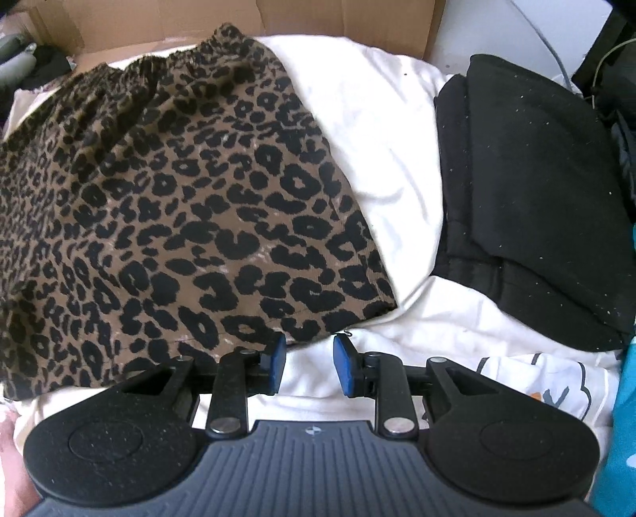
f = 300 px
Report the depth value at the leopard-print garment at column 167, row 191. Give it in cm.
I'd estimate 22.0 cm.
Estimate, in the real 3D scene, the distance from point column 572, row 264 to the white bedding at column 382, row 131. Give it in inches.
Estimated: 7.7 in.
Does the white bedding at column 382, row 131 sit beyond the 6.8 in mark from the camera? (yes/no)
yes
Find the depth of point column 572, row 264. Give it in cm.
Its depth is about 16.4 cm.
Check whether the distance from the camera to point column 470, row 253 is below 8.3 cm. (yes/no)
no
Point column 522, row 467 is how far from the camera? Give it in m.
Roughly 0.039 m from the viewpoint.
